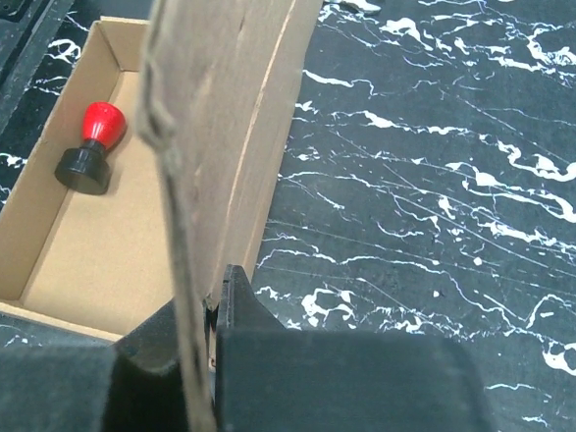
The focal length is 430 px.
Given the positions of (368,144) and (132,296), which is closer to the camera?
(132,296)

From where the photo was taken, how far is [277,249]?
14.19 inches

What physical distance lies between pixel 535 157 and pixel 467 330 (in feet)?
0.60

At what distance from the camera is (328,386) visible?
3.2 cm

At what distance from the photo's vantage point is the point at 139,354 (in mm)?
69

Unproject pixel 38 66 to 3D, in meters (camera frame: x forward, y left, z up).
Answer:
(0.409, 0.254, 0.153)

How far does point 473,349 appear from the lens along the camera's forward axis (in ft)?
1.14

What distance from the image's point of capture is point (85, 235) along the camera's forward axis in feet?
1.11

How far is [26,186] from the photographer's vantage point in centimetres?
30.8

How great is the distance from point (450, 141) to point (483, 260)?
0.12 m

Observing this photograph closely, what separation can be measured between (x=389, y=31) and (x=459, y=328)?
30.7 centimetres

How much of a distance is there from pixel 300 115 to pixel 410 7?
7.51 inches

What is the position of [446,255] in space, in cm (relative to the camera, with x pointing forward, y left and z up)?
(37.5, -13.3, -3.4)

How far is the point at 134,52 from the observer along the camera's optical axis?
1.245 ft

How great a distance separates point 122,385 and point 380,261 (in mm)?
340

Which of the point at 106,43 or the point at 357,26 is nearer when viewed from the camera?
the point at 106,43

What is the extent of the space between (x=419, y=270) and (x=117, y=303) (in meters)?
0.25

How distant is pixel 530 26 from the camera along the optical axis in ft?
1.60

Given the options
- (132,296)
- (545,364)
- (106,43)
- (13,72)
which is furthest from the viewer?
(13,72)

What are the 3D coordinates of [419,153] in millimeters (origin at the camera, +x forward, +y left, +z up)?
(411, -120, 58)

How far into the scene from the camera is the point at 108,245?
0.34 m

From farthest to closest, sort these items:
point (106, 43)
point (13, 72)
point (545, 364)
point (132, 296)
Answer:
point (13, 72), point (106, 43), point (545, 364), point (132, 296)

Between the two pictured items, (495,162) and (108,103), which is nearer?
(108,103)
